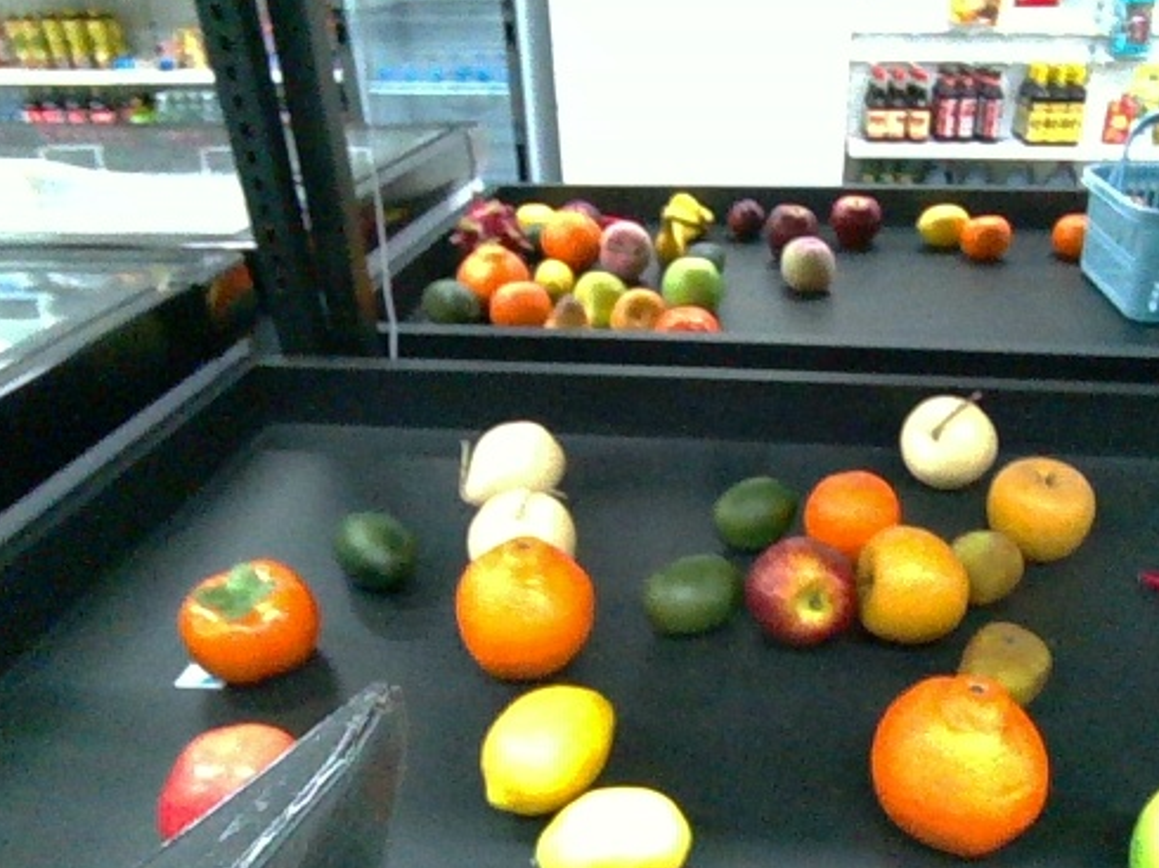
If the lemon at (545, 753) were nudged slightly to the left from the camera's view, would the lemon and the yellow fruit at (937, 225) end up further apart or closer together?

further apart

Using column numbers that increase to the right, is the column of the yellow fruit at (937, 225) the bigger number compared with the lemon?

yes

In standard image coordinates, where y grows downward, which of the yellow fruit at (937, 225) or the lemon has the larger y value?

the lemon

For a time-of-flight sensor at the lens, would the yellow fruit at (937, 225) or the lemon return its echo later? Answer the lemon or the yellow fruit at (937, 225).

the yellow fruit

